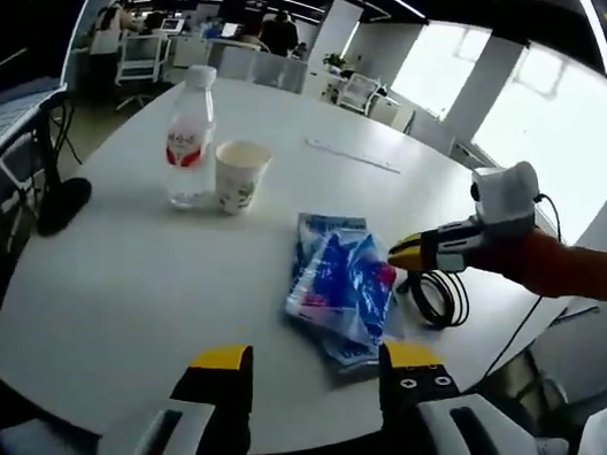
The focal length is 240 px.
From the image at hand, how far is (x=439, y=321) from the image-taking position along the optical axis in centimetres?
27.6

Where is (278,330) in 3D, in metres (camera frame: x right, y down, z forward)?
(-0.025, 0.098, 0.218)

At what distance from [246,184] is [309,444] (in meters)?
0.276

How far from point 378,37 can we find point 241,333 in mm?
6312

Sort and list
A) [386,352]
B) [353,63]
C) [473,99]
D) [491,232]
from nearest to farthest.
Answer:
1. [386,352]
2. [491,232]
3. [473,99]
4. [353,63]

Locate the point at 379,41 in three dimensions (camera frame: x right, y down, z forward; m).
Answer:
(1.657, -4.295, 4.155)

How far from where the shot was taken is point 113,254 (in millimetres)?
205

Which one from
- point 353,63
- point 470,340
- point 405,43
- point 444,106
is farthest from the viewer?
point 353,63

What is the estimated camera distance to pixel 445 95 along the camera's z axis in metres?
2.739

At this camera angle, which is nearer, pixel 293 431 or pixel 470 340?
pixel 293 431

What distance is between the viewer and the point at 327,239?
0.970 feet

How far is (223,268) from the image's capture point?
0.249 meters

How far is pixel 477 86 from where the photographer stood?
6.931ft

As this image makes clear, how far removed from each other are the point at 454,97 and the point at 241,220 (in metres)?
3.663

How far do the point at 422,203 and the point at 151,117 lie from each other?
698 mm

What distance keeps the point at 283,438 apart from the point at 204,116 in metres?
0.311

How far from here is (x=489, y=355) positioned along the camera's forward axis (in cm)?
26.5

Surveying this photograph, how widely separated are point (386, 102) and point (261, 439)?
12.303 feet

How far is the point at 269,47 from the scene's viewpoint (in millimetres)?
2118

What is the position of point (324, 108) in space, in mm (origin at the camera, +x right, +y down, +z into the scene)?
(83, -500, 931)

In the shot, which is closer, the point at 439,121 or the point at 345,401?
the point at 345,401

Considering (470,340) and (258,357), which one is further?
(470,340)

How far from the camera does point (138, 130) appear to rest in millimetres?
389
